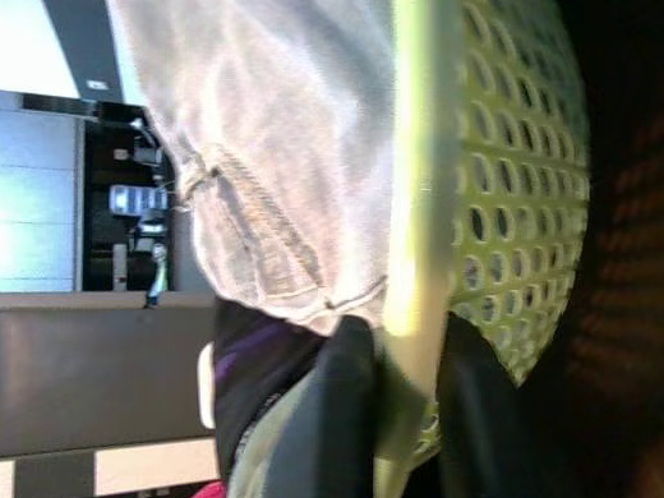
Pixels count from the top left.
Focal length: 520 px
the depth at the surface at (405, 36)? Use a full sentence. -> The surface at (405, 36) has a depth from the camera of 8.1cm.
Which one is more in the foreground, the surface at (277, 135) or the surface at (354, 346)? Use a full sentence. -> Comparing how far the surface at (277, 135) and the surface at (354, 346) are from the camera, the nearer is the surface at (354, 346).
When you look at this picture and think about how far things are from the camera, which would you say is nearer, the surface at (457, 345) or the surface at (475, 133)? Use a full sentence. -> The surface at (457, 345) and the surface at (475, 133) differ in depth, and the closer of them is the surface at (457, 345).
Give the depth of the surface at (562, 123) relative to the camera. Use a full sentence. -> The range from the camera to the surface at (562, 123) is 14.5cm.
depth of the surface at (445, 319)
Use a full sentence. -> The camera sees the surface at (445, 319) at a depth of 8.3cm.
Work out how far the surface at (354, 346) is from the surface at (562, 123). Use a full sentence. -> The estimated distance from the surface at (562, 123) to the surface at (354, 346) is 10.1cm.
What's the 3D distance the surface at (475, 133) to the surface at (277, 135)? Use a full sentence. -> The vector from the surface at (475, 133) to the surface at (277, 135) has a length of 10.7cm.
